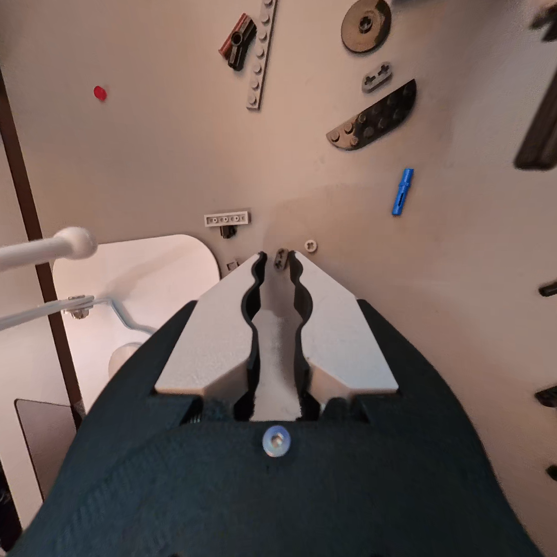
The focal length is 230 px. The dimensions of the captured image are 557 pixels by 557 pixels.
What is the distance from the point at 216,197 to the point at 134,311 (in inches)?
4.64

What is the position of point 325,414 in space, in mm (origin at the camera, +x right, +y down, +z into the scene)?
(11, 33, 57)

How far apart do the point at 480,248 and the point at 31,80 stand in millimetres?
340

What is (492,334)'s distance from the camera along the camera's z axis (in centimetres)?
13.1

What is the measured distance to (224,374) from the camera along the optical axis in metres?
0.066

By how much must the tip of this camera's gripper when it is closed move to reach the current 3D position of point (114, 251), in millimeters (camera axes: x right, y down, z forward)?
(-133, -7, 37)

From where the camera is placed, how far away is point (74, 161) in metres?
0.188

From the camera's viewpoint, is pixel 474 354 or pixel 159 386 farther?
pixel 474 354

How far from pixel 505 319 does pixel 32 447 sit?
475 millimetres

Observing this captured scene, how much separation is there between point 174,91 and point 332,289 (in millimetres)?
168

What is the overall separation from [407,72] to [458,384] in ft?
0.578

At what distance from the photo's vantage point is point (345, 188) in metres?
0.139

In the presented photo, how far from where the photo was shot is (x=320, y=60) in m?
0.130

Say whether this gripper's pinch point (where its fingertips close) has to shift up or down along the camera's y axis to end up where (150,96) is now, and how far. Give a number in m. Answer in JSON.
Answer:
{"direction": "up", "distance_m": 0.110}

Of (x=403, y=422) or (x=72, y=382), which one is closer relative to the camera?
(x=403, y=422)

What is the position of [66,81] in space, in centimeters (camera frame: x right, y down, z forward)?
(-16.0, -14.9, 17.6)

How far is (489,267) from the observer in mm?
126

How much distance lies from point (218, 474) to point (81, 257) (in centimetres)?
7.3

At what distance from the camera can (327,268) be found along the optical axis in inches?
5.89

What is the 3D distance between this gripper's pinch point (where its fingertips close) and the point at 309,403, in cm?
10.9

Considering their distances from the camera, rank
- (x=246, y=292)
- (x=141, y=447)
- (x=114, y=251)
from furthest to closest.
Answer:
1. (x=114, y=251)
2. (x=246, y=292)
3. (x=141, y=447)

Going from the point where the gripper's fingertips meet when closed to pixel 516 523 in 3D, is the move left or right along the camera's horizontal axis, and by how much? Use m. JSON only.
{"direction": "right", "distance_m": 0.043}

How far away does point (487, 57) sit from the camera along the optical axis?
11.1 centimetres

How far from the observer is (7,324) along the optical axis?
0.123m

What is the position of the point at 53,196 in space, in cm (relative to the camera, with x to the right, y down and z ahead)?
(-19.2, -7.0, 20.0)

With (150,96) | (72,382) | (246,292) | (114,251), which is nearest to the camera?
(246,292)

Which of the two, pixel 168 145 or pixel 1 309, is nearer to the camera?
pixel 168 145
